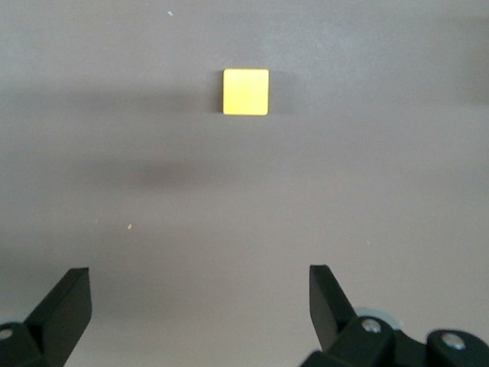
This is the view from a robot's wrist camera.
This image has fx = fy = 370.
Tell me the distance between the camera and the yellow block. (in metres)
about 0.412 m
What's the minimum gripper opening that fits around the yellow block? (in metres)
about 0.049 m
